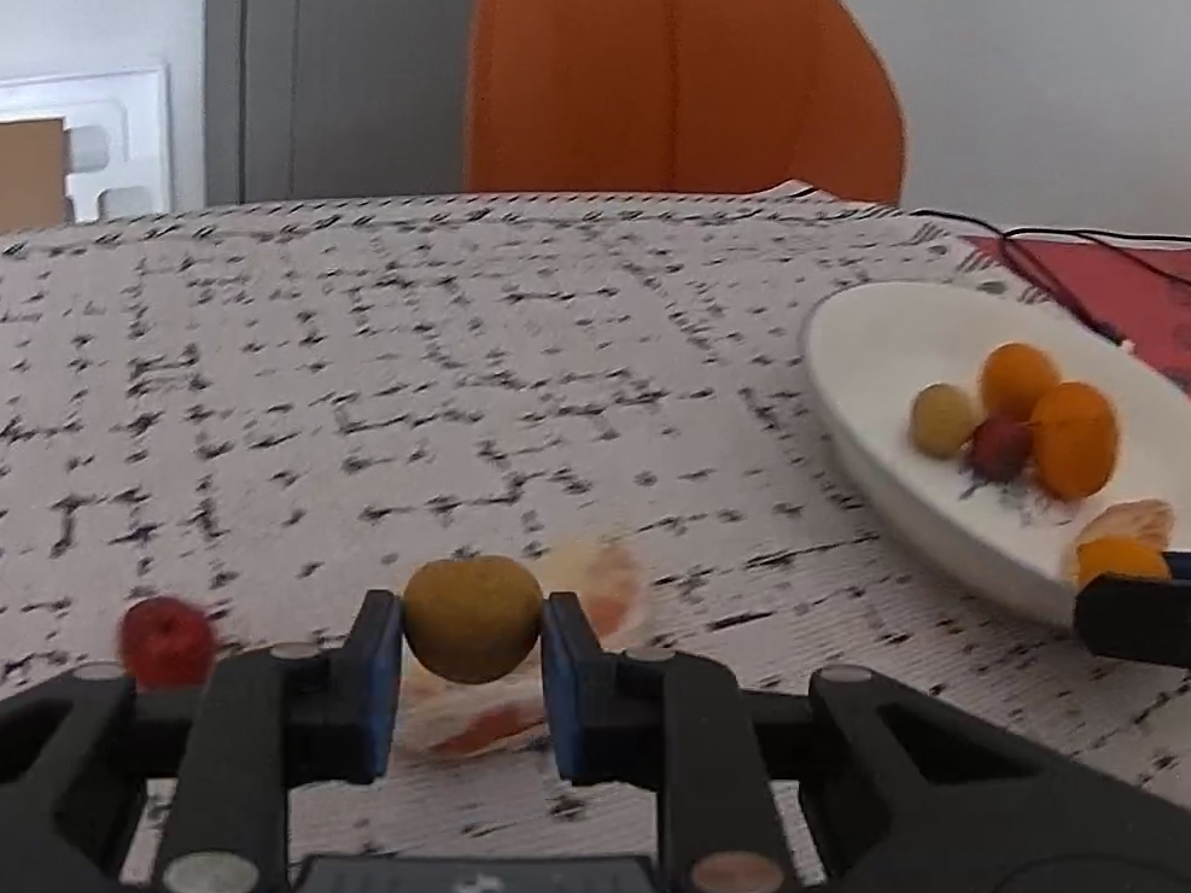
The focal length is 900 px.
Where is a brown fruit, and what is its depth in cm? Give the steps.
Position in the image: (468, 611)
Endpoints: (471, 559), (477, 683)
Apparent size = √((477 - 471)² + (683 - 559)²) = 124 px
Actual size ≈ 2.0 cm
Distance from the camera = focal length × actual size / apparent size = 900 × 2.0 / 124 = 14.5 cm
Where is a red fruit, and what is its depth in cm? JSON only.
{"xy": [167, 643], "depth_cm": 18.4}
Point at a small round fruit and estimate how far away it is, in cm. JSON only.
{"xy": [944, 415], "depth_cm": 29.5}
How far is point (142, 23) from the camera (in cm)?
140.2
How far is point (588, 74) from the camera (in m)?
0.701
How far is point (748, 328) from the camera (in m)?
0.374
